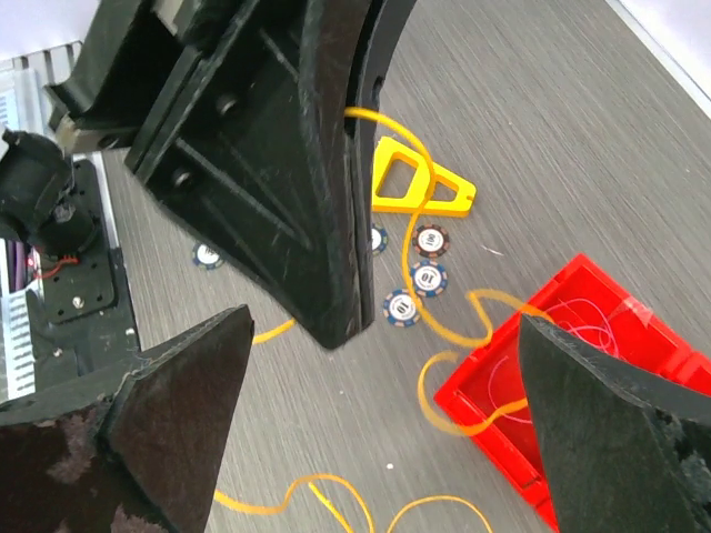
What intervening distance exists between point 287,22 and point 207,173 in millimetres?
51

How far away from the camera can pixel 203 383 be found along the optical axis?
0.384 ft

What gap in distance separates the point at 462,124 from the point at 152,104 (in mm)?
494

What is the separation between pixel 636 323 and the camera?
390 mm

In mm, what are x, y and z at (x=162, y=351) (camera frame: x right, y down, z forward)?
(-43, 19, 110)

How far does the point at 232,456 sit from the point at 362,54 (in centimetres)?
41.1

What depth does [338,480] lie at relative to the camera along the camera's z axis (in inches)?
16.96

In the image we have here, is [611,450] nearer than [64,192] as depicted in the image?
Yes

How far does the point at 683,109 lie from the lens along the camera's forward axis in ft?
1.84

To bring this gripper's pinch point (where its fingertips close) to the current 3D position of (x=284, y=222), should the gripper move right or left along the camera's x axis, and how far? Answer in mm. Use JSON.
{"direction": "left", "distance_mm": 29}

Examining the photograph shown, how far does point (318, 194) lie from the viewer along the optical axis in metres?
0.14

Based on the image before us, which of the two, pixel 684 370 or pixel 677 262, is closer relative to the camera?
pixel 684 370

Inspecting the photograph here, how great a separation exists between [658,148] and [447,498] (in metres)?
0.46

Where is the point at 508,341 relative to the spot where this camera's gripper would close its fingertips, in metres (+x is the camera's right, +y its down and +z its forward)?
(0.133, 0.052, 0.285)

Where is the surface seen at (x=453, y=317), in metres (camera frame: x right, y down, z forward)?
(0.100, 0.051, 0.482)

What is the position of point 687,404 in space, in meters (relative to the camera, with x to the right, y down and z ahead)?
(0.054, 0.023, 0.074)

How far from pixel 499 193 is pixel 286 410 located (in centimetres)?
32.5

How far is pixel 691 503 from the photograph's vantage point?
0.202 feet

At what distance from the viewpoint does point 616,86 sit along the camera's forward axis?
1.916ft

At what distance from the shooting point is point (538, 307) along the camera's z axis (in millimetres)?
400

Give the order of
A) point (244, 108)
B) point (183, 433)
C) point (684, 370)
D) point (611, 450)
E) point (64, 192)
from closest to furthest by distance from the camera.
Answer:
1. point (611, 450)
2. point (183, 433)
3. point (244, 108)
4. point (684, 370)
5. point (64, 192)

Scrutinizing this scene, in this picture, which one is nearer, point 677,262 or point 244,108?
point 244,108

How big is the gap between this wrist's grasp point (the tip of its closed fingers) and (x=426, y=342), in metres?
0.34

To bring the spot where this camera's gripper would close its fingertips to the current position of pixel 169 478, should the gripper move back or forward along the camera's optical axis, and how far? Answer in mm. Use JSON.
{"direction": "back", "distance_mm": 49}

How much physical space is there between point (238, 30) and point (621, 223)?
1.660 ft

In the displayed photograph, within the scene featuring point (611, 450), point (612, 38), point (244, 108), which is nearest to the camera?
point (611, 450)

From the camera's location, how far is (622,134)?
0.55 m
